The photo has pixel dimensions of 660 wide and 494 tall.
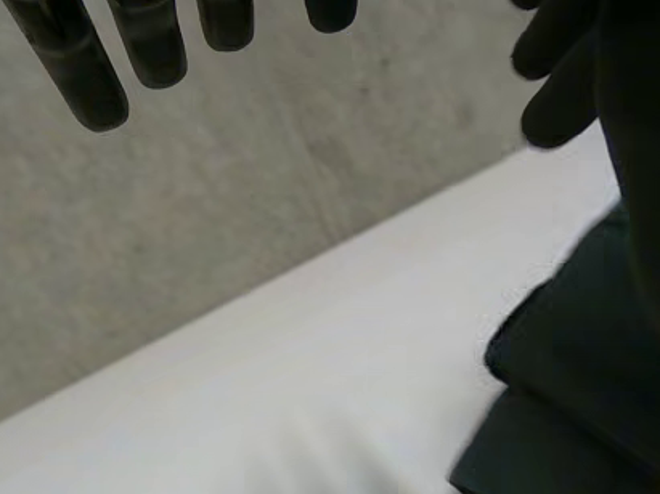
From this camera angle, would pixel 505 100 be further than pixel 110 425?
Yes

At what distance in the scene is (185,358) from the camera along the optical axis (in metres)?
0.620

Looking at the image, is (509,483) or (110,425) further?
(110,425)

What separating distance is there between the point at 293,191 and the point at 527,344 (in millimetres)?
491

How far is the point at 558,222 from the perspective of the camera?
0.538 meters

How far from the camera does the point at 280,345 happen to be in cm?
54.9

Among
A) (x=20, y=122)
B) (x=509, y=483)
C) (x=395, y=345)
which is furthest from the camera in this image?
(x=20, y=122)

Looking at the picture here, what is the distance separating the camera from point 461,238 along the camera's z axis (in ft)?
1.972

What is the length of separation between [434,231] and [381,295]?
0.419 feet

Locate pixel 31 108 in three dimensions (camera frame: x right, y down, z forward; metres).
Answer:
(-0.296, -0.138, 0.637)

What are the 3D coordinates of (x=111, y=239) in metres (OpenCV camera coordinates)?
(-0.233, -0.007, 0.680)

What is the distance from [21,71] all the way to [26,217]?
14.4 centimetres

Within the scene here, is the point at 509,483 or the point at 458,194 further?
the point at 458,194

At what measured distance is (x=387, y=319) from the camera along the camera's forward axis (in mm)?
502

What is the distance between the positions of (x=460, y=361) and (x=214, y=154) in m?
0.403

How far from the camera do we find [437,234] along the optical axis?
0.640 meters

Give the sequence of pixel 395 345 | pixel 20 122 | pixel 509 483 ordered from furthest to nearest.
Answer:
pixel 20 122 > pixel 395 345 > pixel 509 483

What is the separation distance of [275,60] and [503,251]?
13.37 inches

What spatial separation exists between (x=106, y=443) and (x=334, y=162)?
0.391 meters

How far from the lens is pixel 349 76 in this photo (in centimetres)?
72.9

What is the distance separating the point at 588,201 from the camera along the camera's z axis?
0.552 m

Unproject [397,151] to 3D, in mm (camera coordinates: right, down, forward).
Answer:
(82, -115, 762)

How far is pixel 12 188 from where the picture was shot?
0.643m
